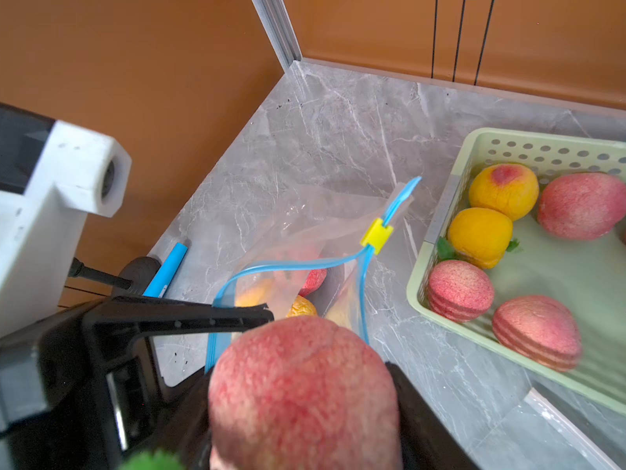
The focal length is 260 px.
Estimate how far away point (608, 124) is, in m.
0.330
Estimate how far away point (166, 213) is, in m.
0.580
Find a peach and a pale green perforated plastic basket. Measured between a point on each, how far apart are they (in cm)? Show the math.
Peach: pixel (583, 206), depth ≈ 25.1 cm
Pale green perforated plastic basket: pixel (615, 309), depth ≈ 25.7 cm
Difference in the image plane ≈ 10.0 cm
Depth difference = 25.7 - 25.1 = 0.6 cm
Total distance = √(difference in the image plane² + depth difference²) = √(10.0² + 0.6²) = 10.0 cm
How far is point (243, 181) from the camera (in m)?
0.519
